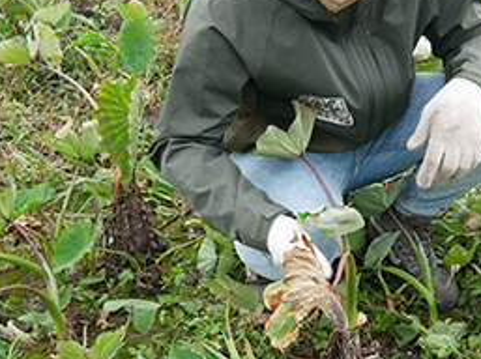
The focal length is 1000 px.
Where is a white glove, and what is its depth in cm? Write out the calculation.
Position in the image: (451, 131)
Opposite edges: (425, 187), (472, 83)
Span in the image = sqrt((472 - 425)^2 + (187 - 83)^2) = 114 px
Physical span ≈ 21.5 cm
Depth = focal length * physical span / span in the image = 1000 * 21.5 / 114 = 188.6 cm
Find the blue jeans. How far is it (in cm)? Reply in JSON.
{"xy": [375, 171], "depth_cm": 216.3}
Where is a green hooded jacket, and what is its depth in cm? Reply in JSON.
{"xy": [304, 62], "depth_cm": 183.2}
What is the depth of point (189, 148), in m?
1.81
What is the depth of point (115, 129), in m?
2.08
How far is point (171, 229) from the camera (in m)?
2.41
